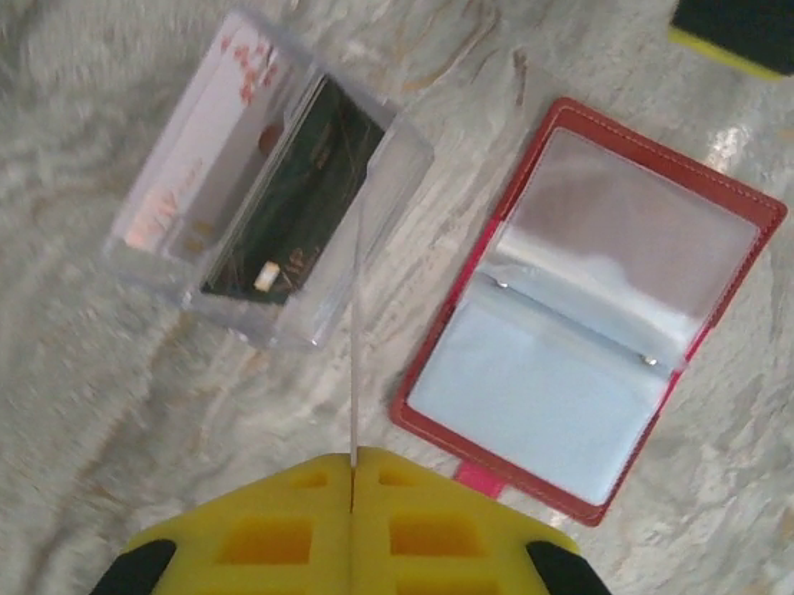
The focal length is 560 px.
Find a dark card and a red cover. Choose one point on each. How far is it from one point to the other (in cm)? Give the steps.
Dark card: pixel (293, 215), depth ≈ 21.8 cm
Red cover: pixel (734, 197), depth ≈ 23.3 cm
Difference in the image plane ≈ 18.3 cm
Depth difference = 23.3 - 21.8 = 1.5 cm
Distance = sqrt(difference in the image plane^2 + depth difference^2) = sqrt(18.3^2 + 1.5^2) = 18.4 cm
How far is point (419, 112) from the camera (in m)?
0.245
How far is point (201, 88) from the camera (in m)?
0.189
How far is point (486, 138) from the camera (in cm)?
24.4
